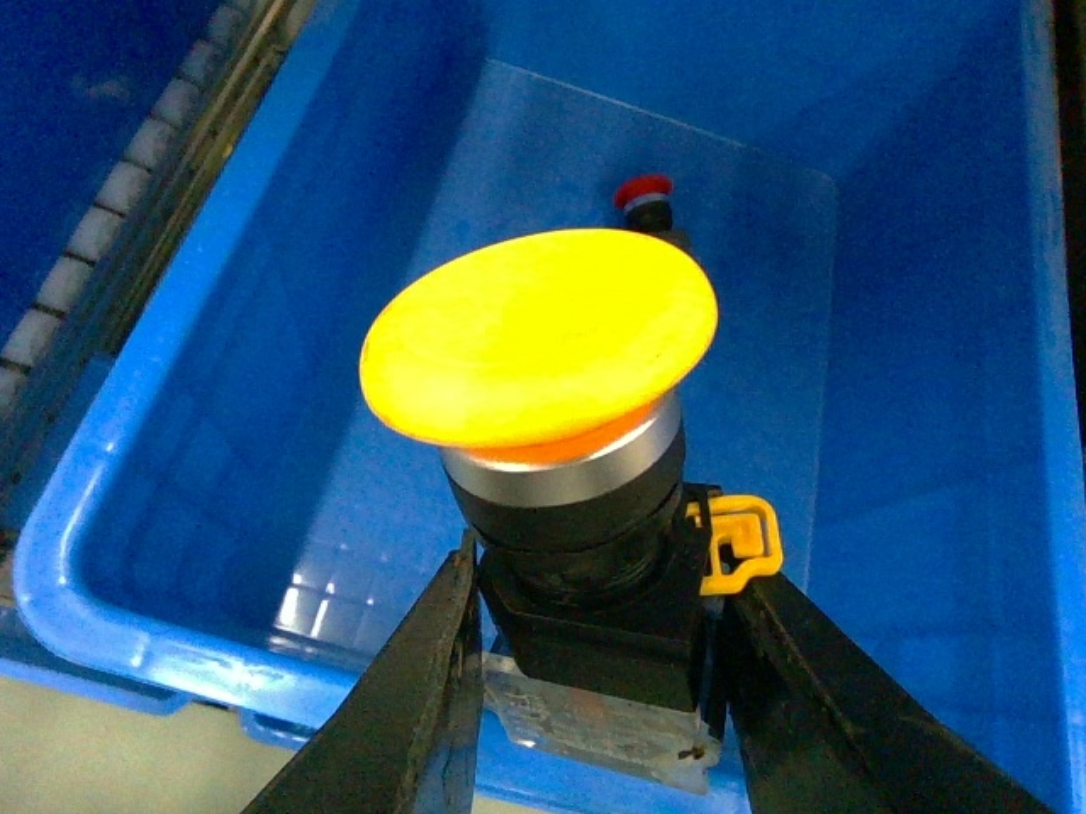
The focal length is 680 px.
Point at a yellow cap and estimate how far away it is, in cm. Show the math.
Location: (540, 338)
Edge pixels: (363, 383), (713, 295)
Apparent size = sqrt((713 - 363)^2 + (383 - 295)^2) = 361 px
Real size: about 3.9 cm
Depth = focal length * real size / apparent size = 680 * 3.9 / 361 = 7.3 cm
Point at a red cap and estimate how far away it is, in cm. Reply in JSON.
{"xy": [642, 185], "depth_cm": 44.0}
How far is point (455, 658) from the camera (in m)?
0.075
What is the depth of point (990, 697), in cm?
23.8
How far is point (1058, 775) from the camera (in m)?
0.207
